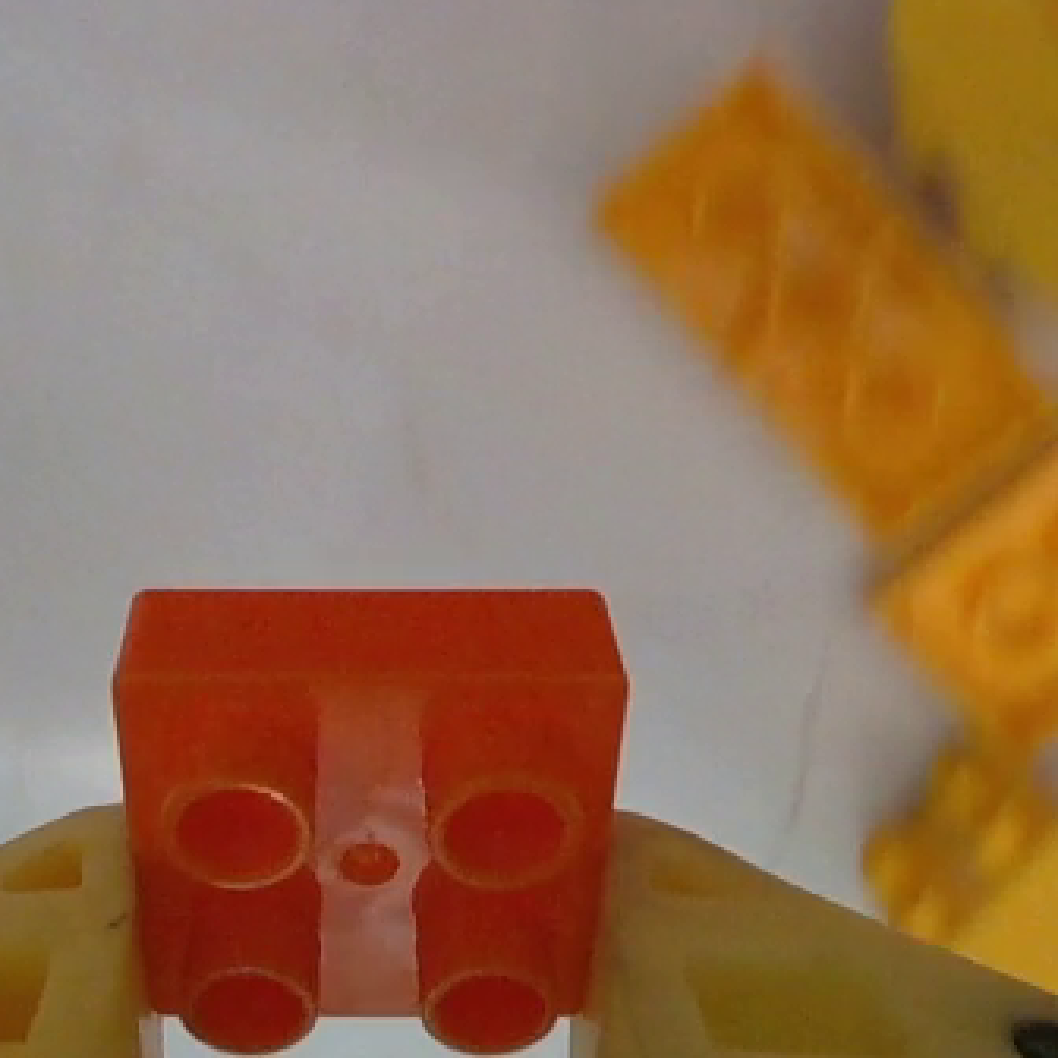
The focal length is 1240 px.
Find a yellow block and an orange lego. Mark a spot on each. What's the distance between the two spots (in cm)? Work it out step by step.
Yellow block: at (1034, 108), depth ≈ 15.1 cm
Orange lego: at (754, 218), depth ≈ 17.0 cm
Difference in the image plane ≈ 3.1 cm
Depth difference = 17.0 - 15.1 = 1.9 cm
Straight-line distance = √(difference in the image plane² + depth difference²) = √(3.1² + 1.9²) = 3.6 cm
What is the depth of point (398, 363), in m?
0.201
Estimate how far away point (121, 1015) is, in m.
0.066
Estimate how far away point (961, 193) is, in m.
0.162
